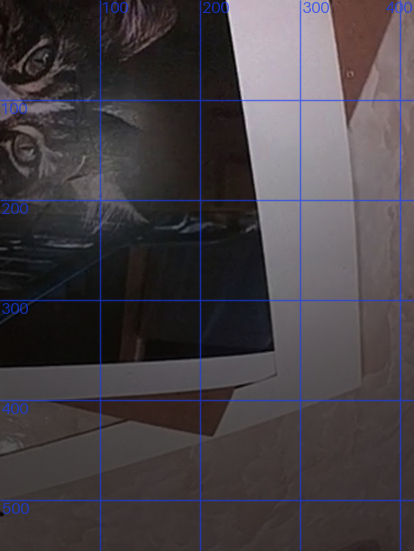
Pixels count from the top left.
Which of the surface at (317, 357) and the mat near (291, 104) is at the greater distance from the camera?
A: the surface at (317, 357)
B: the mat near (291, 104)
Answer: A
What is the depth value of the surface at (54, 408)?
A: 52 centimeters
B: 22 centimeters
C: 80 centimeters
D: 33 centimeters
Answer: B
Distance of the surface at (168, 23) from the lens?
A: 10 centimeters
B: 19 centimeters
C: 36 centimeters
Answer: B
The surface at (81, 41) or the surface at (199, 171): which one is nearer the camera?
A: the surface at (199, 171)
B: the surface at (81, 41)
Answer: B
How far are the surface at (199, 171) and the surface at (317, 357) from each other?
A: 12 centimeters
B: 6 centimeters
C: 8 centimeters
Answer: A
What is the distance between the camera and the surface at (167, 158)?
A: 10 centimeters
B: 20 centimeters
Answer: B
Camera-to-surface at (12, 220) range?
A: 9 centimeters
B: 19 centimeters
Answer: B
